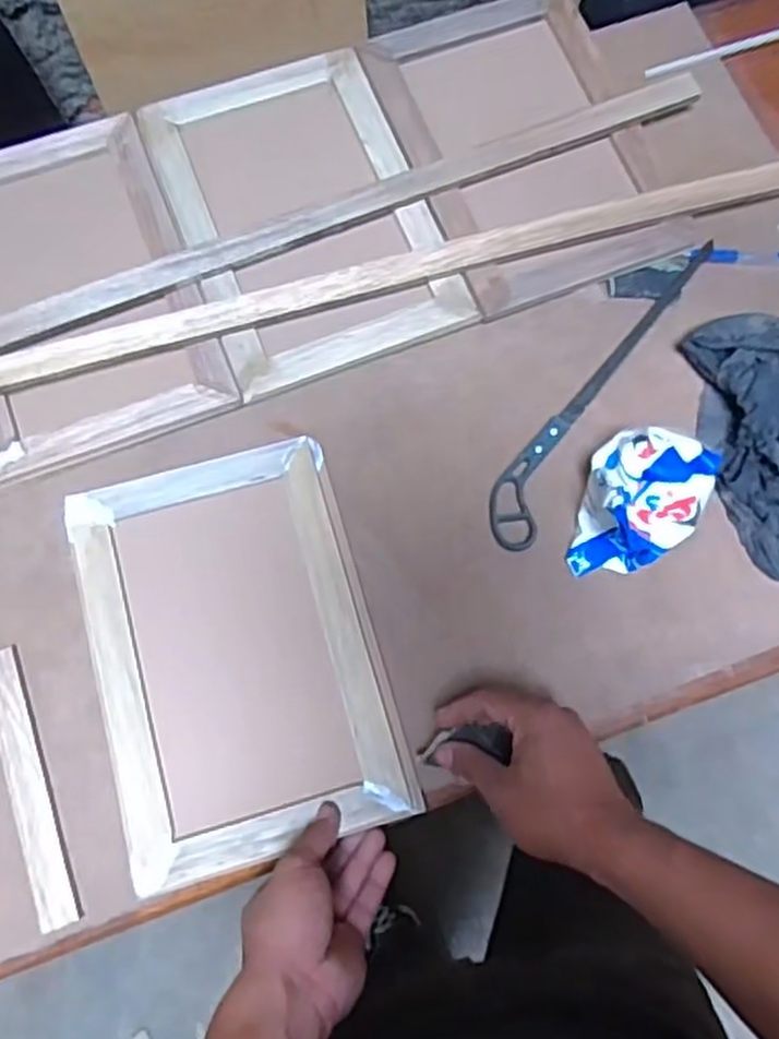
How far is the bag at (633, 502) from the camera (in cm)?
61.0
